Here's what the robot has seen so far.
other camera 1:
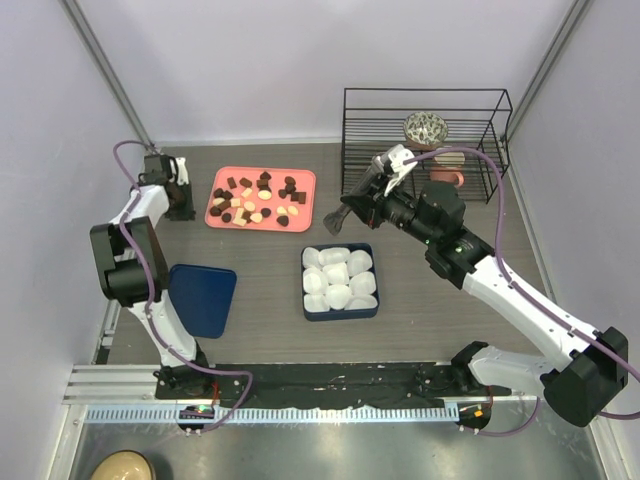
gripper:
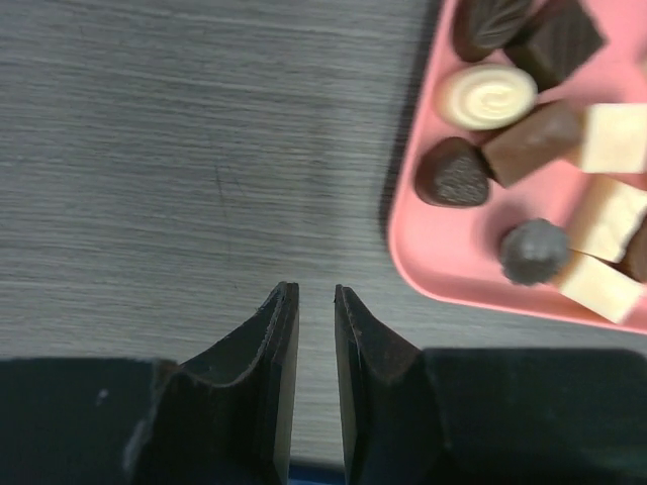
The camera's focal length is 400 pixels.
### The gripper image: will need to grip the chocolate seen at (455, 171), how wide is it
2.9 centimeters

